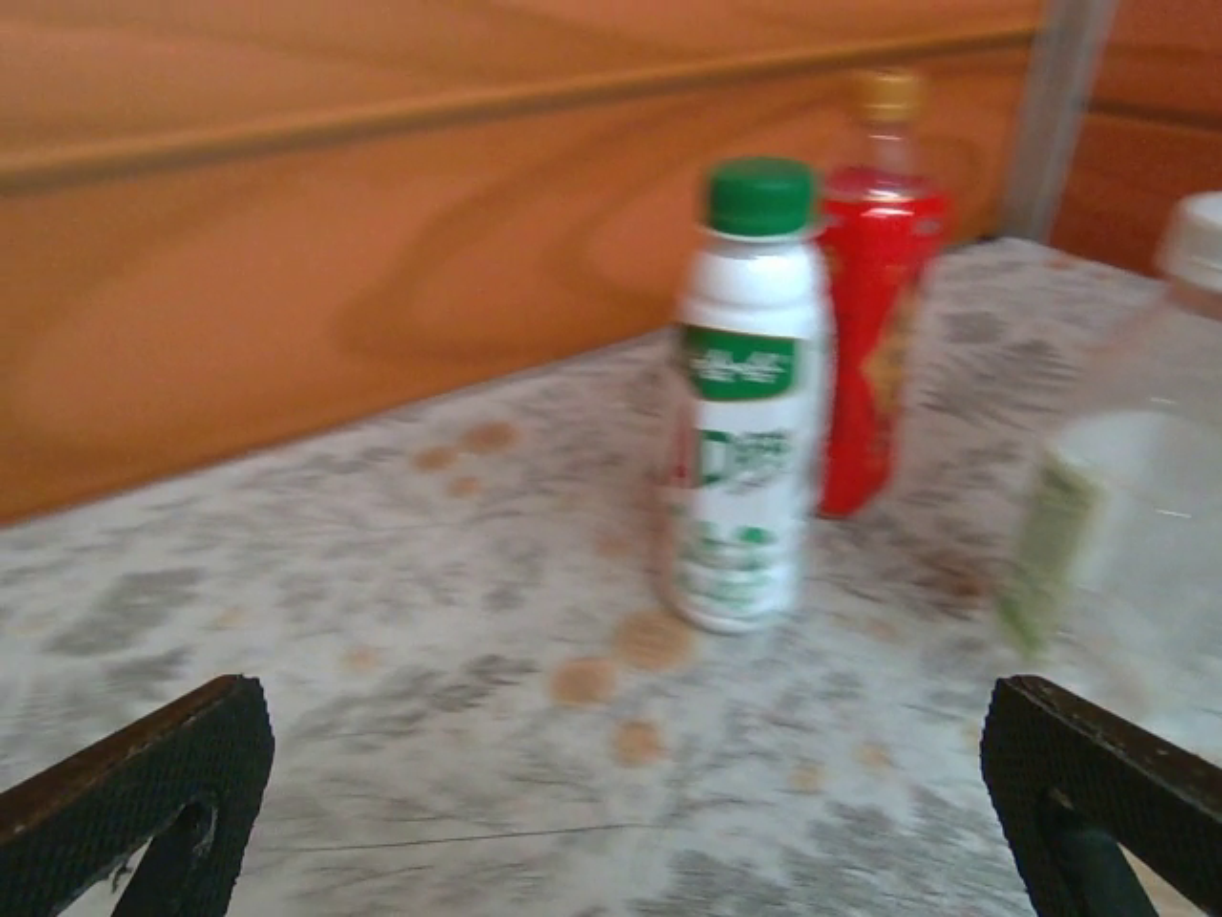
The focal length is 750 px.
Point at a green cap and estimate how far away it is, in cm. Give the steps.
Position in the image: (760, 195)
Edge pixels: (709, 196), (814, 196)
Apparent size = 814 - 709 = 105 px
Physical size ≈ 3.5 cm
Depth = focal length * physical size / apparent size = 750 * 3.5 / 105 = 25.0 cm
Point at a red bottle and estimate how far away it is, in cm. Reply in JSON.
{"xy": [884, 211], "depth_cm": 31.5}
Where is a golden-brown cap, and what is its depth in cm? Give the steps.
Position in the image: (888, 90)
Edge pixels: (858, 95), (921, 95)
Apparent size = 921 - 858 = 63 px
Physical size ≈ 2.6 cm
Depth = focal length * physical size / apparent size = 750 * 2.6 / 63 = 31.0 cm
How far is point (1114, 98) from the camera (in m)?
0.70
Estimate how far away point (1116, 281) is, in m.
0.66
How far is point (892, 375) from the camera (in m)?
0.37
